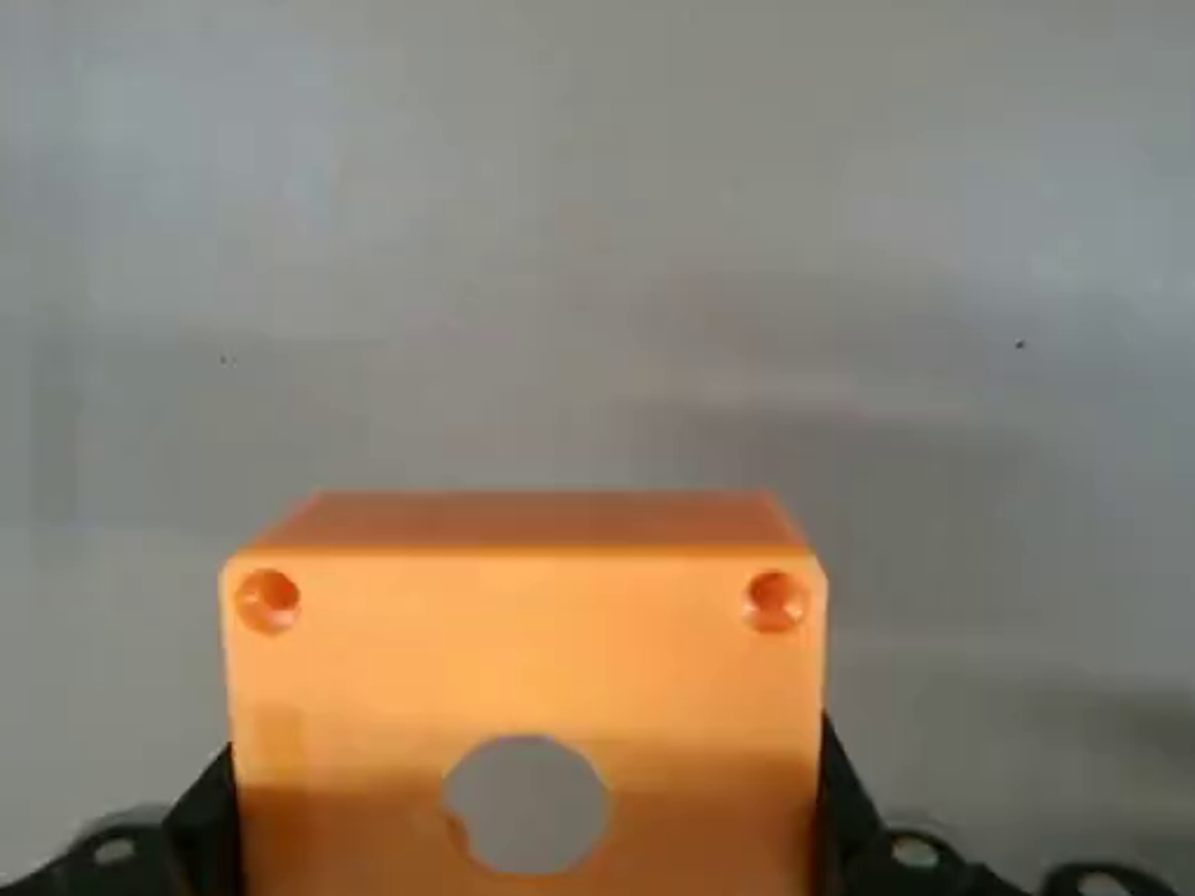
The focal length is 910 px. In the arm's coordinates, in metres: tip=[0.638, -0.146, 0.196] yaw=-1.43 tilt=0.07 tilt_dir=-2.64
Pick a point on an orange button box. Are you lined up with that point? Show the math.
Orange button box: at (525, 728)
Spot straight below the gripper: (547, 730)
Offset right in the picture ~ -0.001 m
Offset up in the picture ~ 0.020 m
Picture right, in the arm's axes = (cos(yaw), sin(yaw)) = (cos(-1.43), sin(-1.43)) = (0.140, -0.990)
Picture up, in the arm's axes = (-sin(yaw), cos(yaw)) = (0.990, 0.140)
Move = offset right * picture right + offset up * picture up = -0.001 * (0.140, -0.990) + 0.020 * (0.990, 0.140) = (0.020, 0.004) m
Target = tip + move = (0.638, -0.146) + (0.020, 0.004) = (0.658, -0.142) m
Length of the move = sqrt(0.020**2 + 0.004**2) = 0.02040 m
Lined up (within 0.02 m)? 0.02040 >= 0.02, so no
